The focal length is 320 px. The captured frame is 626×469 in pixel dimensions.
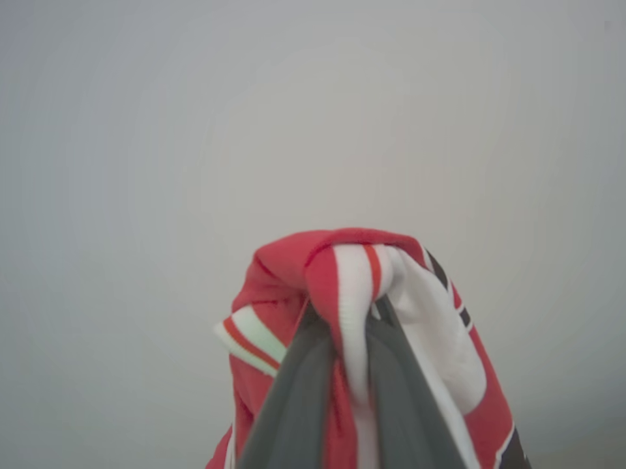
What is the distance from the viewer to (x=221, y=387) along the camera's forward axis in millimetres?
604

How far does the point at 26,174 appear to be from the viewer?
497mm

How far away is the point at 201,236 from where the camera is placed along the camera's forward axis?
517mm

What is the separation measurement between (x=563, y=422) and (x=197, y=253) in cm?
77.7

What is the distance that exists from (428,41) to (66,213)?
58.9 centimetres

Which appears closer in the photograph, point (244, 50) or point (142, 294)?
point (244, 50)

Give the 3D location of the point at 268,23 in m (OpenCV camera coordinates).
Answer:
(-0.059, -0.276, 0.415)

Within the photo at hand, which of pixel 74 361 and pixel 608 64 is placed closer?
pixel 608 64

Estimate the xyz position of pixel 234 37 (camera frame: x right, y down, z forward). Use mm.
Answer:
(-103, -259, 423)

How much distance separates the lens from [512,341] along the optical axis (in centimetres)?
54.5

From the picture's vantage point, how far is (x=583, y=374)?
556 millimetres

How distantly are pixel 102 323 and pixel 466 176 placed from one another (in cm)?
64.3

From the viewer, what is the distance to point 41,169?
0.497 meters

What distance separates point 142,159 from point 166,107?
0.085m

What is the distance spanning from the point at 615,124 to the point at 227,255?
0.633 m

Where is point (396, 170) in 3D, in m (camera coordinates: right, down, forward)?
(0.125, -0.096, 0.467)

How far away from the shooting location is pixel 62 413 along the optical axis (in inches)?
23.45

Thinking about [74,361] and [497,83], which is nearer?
[497,83]

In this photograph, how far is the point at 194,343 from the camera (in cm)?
57.8

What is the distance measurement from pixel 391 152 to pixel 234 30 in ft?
0.870

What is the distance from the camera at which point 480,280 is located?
0.513 metres
